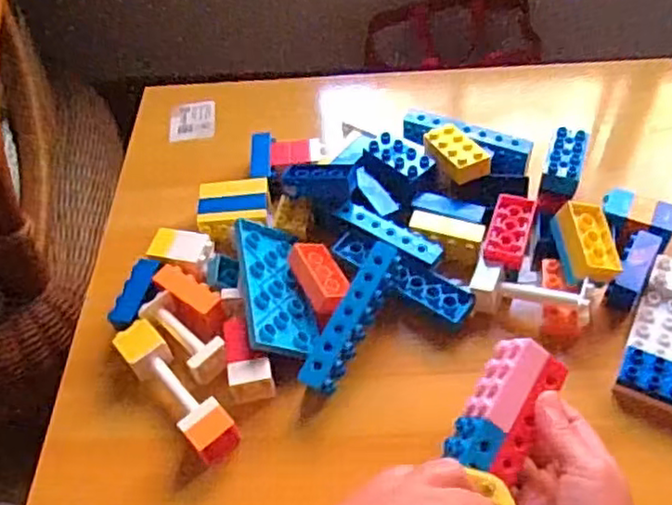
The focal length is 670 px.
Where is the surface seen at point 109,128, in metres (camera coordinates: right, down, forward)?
(-0.366, -0.200, 1.080)

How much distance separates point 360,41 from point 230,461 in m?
0.899

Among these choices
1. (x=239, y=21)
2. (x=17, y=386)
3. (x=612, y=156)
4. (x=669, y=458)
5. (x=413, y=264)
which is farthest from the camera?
(x=612, y=156)

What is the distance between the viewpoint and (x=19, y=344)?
817 millimetres

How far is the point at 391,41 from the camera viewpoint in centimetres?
119.8

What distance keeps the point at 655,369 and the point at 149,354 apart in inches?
15.27

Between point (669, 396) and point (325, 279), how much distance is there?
275 millimetres

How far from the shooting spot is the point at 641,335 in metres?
0.529

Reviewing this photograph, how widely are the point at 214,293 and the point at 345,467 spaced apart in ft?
0.593

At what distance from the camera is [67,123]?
106.3 centimetres

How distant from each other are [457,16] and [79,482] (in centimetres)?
103.5

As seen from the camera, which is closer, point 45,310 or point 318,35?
point 45,310

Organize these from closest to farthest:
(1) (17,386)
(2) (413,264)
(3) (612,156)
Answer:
(2) (413,264)
(1) (17,386)
(3) (612,156)

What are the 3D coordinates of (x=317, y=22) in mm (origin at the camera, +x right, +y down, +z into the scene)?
(-33, -415, 1211)

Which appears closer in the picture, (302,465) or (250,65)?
(302,465)

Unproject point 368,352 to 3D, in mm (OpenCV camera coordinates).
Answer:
(26, 82, 554)

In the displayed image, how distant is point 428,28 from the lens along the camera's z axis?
1.208 metres

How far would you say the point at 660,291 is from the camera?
1.786 ft

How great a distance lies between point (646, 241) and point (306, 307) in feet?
0.943

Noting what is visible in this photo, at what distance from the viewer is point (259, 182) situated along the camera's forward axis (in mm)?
636

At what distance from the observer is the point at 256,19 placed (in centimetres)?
121.7

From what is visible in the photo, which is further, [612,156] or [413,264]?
[612,156]

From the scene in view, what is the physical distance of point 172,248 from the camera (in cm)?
59.4
